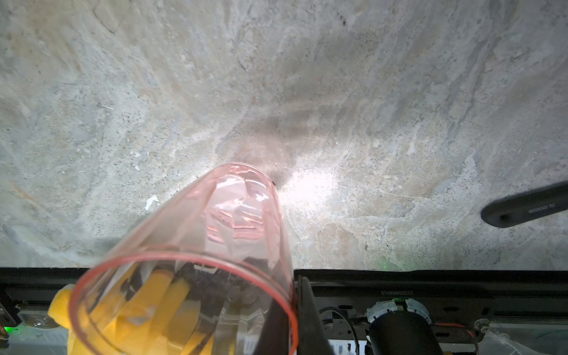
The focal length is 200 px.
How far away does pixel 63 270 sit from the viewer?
0.823 ft

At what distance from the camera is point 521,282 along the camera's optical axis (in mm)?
206

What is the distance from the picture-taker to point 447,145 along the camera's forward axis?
165 mm

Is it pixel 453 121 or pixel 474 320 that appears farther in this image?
pixel 474 320

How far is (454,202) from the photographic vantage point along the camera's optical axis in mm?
182

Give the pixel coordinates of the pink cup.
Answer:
[190, 245]

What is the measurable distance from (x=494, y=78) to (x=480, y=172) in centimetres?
7.0

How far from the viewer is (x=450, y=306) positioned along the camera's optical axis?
21.2 centimetres

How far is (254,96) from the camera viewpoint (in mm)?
162

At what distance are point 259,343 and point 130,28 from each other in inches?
8.20

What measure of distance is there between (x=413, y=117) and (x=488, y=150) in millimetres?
69

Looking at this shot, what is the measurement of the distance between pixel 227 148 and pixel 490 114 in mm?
212

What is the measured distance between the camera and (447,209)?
18.5cm

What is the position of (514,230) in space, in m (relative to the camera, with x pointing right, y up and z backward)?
(0.208, -0.049, -0.187)

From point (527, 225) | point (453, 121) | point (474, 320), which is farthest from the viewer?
point (474, 320)

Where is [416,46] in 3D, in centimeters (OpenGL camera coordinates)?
(8.8, 8.5, -14.2)

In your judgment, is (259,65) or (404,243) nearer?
(259,65)

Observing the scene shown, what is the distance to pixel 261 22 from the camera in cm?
14.3
